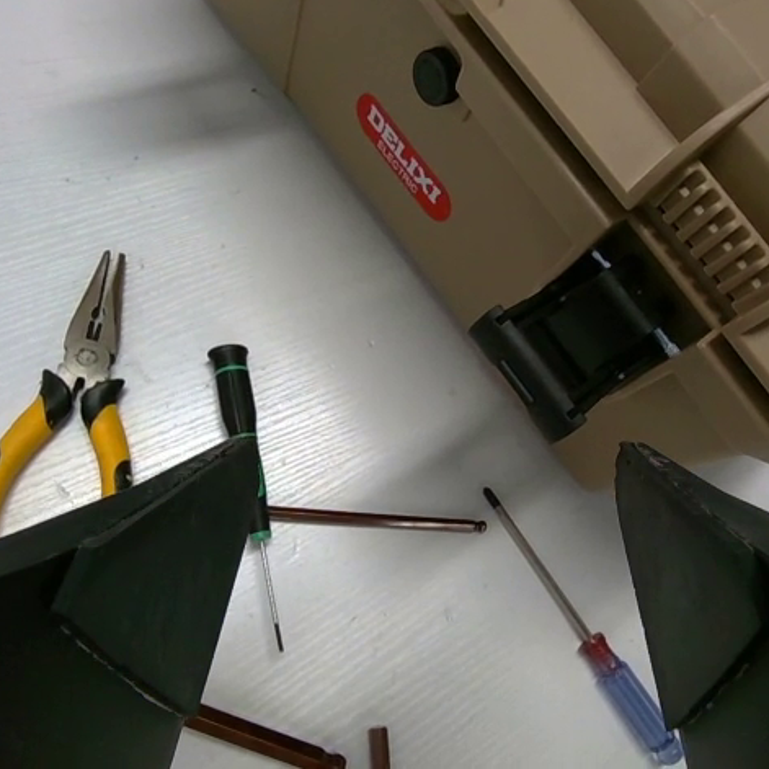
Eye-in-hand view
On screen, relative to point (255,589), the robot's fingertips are higher.
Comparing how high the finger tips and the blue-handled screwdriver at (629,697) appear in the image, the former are higher.
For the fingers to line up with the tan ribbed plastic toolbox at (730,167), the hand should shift 0.093 meters right.
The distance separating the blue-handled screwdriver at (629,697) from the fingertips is 0.259 meters.
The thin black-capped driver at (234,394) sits 0.194 meters from the gripper's fingertips.
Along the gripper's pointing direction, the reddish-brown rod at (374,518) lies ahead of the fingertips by 0.072 meters.
